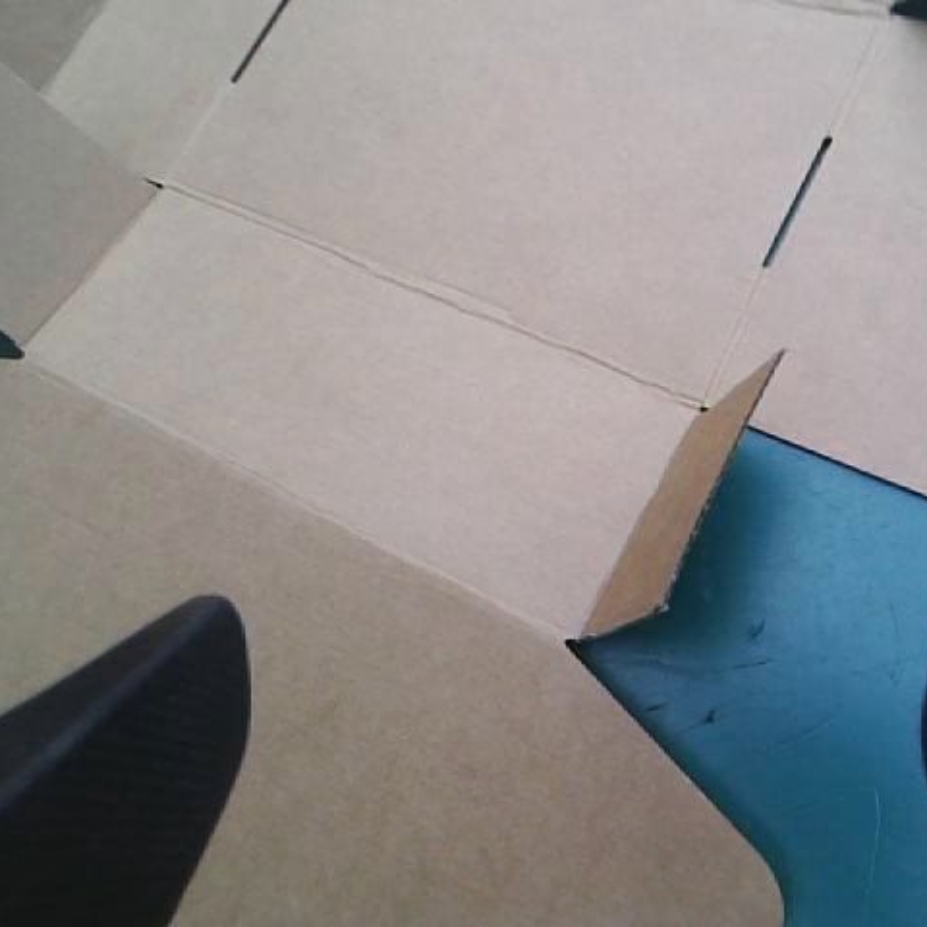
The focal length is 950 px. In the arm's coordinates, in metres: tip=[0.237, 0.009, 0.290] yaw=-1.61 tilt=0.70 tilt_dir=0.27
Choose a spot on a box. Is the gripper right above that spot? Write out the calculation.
Box: pixel (466, 230)
Going straight down, the gripper lands at: (735, 698)
Offset right in the image ≈ -0.107 m
Offset up in the image ≈ 0.188 m
Image right, in the arm's axes = (cos(yaw), sin(yaw)) = (cos(-1.61), sin(-1.61)) = (-0.039, -0.999)
Image up, in the arm's axes = (-sin(yaw), cos(yaw)) = (0.999, -0.039)
Move = offset right × image right + offset up × image up = -0.107 × (-0.039, -0.999) + 0.188 × (0.999, -0.039) = (0.192, 0.100) m
New position = tip + move = (0.237, 0.009) + (0.192, 0.100) = (0.429, 0.109) m
Distance to move = √(0.192² + 0.100²) = 0.216 m
Lined up (within 0.02 m)? 0.216 ≥ 0.02, so no
